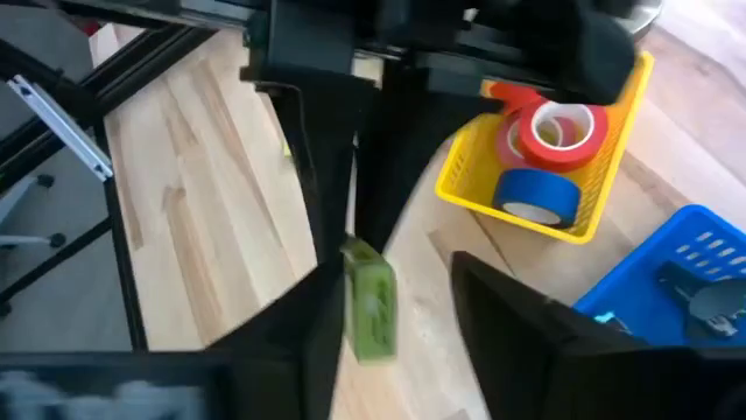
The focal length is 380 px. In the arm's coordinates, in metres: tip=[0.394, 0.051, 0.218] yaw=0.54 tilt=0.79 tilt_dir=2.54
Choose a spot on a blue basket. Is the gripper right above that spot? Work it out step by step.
Blue basket: at (697, 240)
Going straight down, the gripper lands at: (491, 321)
Offset right in the picture ≈ 0.138 m
Offset up in the picture ≈ 0.046 m
Picture right, in the arm's axes = (cos(yaw), sin(yaw)) = (cos(0.54), sin(0.54)) = (0.858, 0.514)
Picture up, in the arm's axes = (-sin(yaw), cos(yaw)) = (-0.514, 0.858)
Move = offset right × picture right + offset up × picture up = 0.138 × (0.858, 0.514) + 0.046 × (-0.514, 0.858) = (0.095, 0.110) m
Goal = tip + move = (0.394, 0.051) + (0.095, 0.110) = (0.489, 0.161) m
Distance to move = √(0.095² + 0.110²) = 0.145 m
Lined up (within 0.02 m)? 0.145 ≥ 0.02, so no
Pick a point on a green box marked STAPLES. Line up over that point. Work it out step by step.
Green box marked STAPLES: at (371, 287)
Going straight down, the gripper lands at: (491, 321)
Offset right in the picture ≈ -0.010 m
Offset up in the picture ≈ -0.003 m
Picture right, in the arm's axes = (cos(yaw), sin(yaw)) = (cos(0.54), sin(0.54)) = (0.858, 0.514)
Picture up, in the arm's axes = (-sin(yaw), cos(yaw)) = (-0.514, 0.858)
Move = offset right × picture right + offset up × picture up = -0.010 × (0.858, 0.514) + (-0.003) × (-0.514, 0.858) = (-0.007, -0.008) m
Goal = tip + move = (0.394, 0.051) + (-0.007, -0.008) = (0.387, 0.043) m
Distance to move = √((-0.007)² + (-0.008)²) = 0.011 m
Lined up before moving (within 0.02 m)? 0.011 < 0.02, so yes
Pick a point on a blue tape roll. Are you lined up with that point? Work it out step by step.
Blue tape roll: at (537, 196)
Going straight down, the gripper lands at: (491, 321)
Offset right in the picture ≈ 0.045 m
Offset up in the picture ≈ 0.079 m
Picture right, in the arm's axes = (cos(yaw), sin(yaw)) = (cos(0.54), sin(0.54)) = (0.858, 0.514)
Picture up, in the arm's axes = (-sin(yaw), cos(yaw)) = (-0.514, 0.858)
Move = offset right × picture right + offset up × picture up = 0.045 × (0.858, 0.514) + 0.079 × (-0.514, 0.858) = (-0.002, 0.091) m
Goal = tip + move = (0.394, 0.051) + (-0.002, 0.091) = (0.392, 0.142) m
Distance to move = √((-0.002)² + 0.091²) = 0.091 m
Lined up (within 0.02 m)? 0.091 ≥ 0.02, so no
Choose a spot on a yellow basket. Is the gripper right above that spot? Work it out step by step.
Yellow basket: at (472, 169)
Going straight down, the gripper lands at: (491, 321)
Offset right in the picture ≈ -0.002 m
Offset up in the picture ≈ 0.126 m
Picture right, in the arm's axes = (cos(yaw), sin(yaw)) = (cos(0.54), sin(0.54)) = (0.858, 0.514)
Picture up, in the arm's axes = (-sin(yaw), cos(yaw)) = (-0.514, 0.858)
Move = offset right × picture right + offset up × picture up = -0.002 × (0.858, 0.514) + 0.126 × (-0.514, 0.858) = (-0.066, 0.107) m
Goal = tip + move = (0.394, 0.051) + (-0.066, 0.107) = (0.328, 0.158) m
Distance to move = √((-0.066)² + 0.107²) = 0.126 m
Lined up (within 0.02 m)? 0.126 ≥ 0.02, so no
